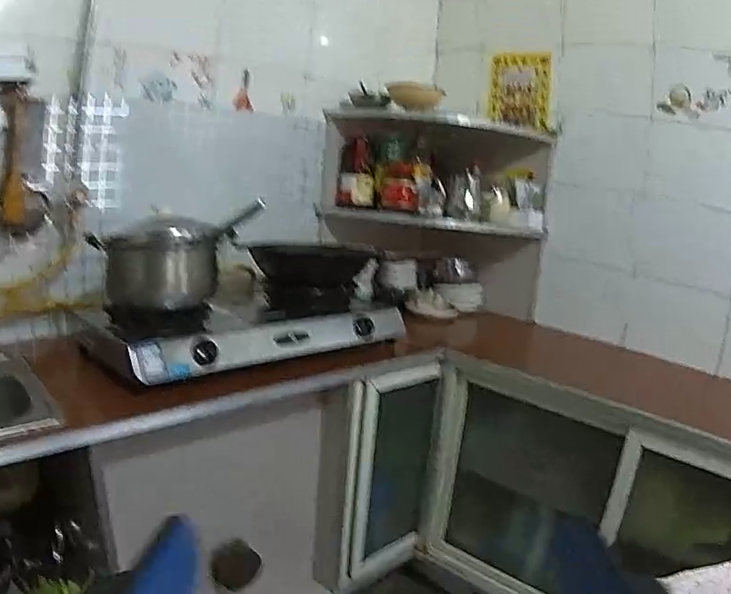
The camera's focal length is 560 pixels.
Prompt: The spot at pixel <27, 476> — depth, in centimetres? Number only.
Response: 81

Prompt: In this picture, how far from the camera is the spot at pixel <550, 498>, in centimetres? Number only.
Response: 130

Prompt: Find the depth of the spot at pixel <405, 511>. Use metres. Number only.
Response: 1.50

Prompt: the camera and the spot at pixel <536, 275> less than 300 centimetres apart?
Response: yes

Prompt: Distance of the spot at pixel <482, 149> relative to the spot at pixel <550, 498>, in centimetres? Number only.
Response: 120

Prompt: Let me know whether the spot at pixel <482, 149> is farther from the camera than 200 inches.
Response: no

